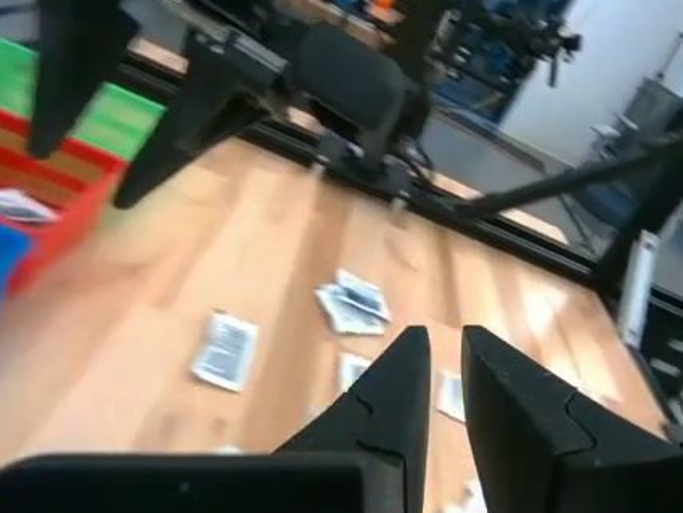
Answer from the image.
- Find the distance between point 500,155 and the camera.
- approximately 3.968 m
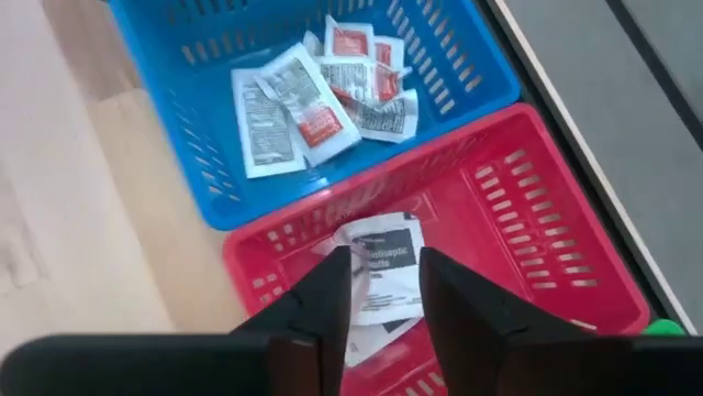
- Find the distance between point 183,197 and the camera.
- approximately 0.190 m
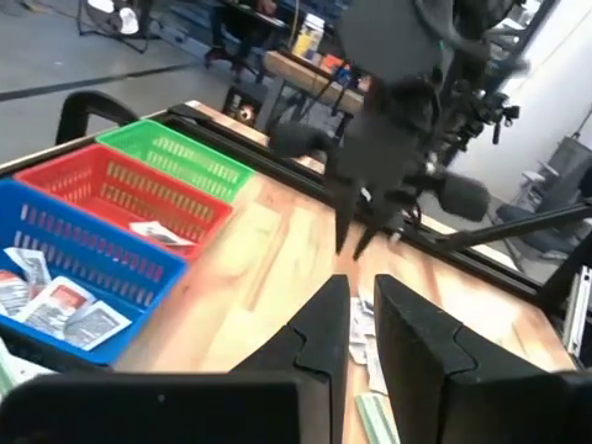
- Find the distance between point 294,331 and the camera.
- approximately 0.072 m
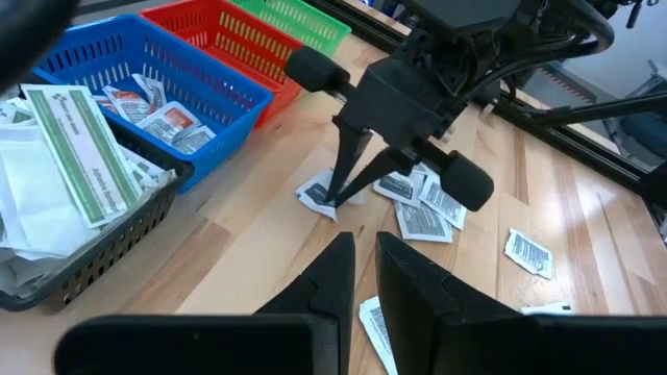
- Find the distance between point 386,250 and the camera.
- approximately 0.090 m
